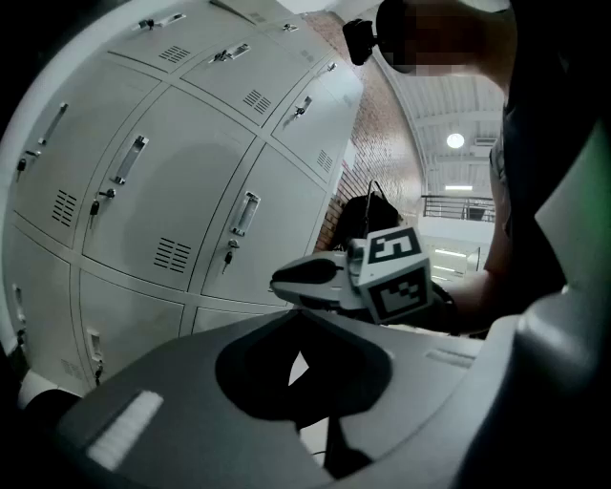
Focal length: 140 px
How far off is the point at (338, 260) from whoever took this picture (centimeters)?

20.1 centimetres

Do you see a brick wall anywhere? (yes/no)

yes

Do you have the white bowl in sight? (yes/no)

no

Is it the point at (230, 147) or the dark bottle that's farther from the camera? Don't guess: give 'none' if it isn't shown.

none

